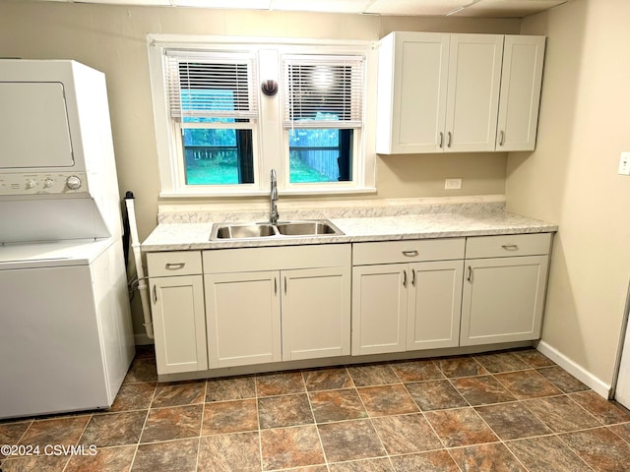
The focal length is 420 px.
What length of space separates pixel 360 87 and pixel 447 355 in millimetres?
1941

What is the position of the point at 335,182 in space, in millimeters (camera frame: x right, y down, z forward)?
(149, -396, 3123)

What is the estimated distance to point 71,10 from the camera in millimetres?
2521

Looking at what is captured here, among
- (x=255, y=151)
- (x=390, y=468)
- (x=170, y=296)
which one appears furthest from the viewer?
(x=255, y=151)

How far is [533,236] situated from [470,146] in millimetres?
715

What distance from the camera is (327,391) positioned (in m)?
2.48

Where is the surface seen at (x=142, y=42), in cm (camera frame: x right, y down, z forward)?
(-107, -120, 263)

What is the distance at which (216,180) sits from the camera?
2.99 meters

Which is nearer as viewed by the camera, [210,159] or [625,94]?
[625,94]

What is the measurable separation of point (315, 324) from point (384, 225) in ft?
2.60

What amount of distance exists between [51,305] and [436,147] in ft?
7.88

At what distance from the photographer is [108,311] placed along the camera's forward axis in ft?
7.73

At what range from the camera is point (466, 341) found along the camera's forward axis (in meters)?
2.80

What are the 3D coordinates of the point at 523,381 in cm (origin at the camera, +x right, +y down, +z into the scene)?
(127, 89, 258)

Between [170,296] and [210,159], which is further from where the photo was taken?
[210,159]

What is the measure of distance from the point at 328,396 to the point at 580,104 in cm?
227

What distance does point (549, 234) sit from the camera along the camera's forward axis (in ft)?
9.02

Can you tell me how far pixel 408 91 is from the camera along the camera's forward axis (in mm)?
2676

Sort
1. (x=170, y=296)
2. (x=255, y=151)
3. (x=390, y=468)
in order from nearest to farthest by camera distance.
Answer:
(x=390, y=468) < (x=170, y=296) < (x=255, y=151)

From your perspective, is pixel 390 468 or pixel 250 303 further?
pixel 250 303

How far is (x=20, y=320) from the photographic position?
2.09 m

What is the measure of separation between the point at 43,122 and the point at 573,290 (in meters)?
3.12

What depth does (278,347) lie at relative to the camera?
102 inches
